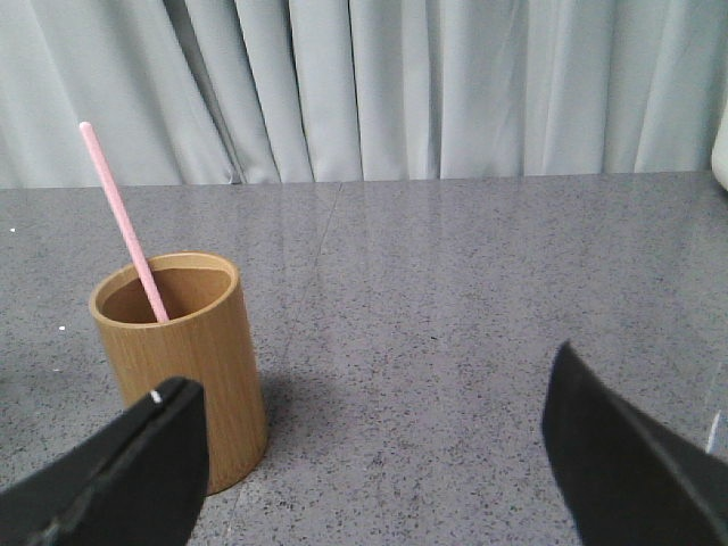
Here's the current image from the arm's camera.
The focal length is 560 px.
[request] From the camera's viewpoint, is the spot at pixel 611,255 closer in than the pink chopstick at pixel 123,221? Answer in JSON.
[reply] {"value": false}
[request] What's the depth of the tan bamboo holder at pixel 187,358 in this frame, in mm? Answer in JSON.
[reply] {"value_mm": 300}
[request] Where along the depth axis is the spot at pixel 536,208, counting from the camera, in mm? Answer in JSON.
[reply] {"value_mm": 681}
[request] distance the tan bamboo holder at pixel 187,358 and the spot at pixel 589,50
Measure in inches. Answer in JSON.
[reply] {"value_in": 24.1}
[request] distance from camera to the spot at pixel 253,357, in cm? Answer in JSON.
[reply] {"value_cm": 35.0}
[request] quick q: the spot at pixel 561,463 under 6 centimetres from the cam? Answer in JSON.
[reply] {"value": false}
